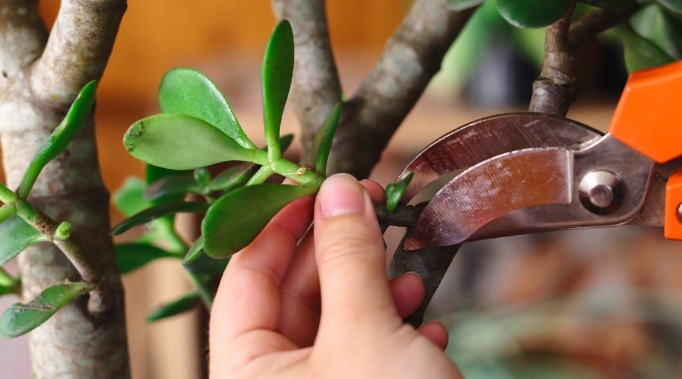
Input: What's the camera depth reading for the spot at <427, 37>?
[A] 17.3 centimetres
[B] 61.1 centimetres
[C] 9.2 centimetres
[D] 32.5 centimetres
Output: [D]
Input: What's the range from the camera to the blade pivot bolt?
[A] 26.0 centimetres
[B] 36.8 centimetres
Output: [A]
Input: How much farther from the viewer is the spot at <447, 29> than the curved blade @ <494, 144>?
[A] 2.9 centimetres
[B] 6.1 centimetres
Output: [B]
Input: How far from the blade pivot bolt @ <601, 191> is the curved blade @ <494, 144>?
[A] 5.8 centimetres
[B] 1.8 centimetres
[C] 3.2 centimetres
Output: [C]
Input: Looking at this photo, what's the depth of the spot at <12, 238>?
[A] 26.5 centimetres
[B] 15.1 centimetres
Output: [A]
